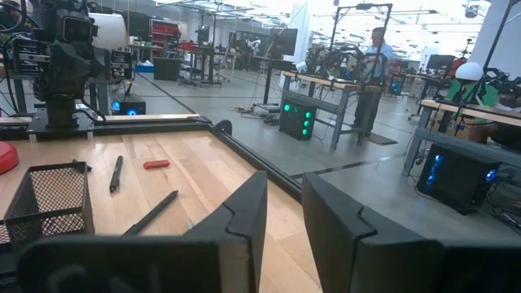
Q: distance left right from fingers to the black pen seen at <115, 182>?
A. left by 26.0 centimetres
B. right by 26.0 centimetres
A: A.
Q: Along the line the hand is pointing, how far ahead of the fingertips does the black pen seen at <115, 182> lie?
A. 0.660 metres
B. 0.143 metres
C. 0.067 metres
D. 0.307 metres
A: D.
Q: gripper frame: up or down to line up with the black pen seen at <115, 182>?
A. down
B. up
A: A.
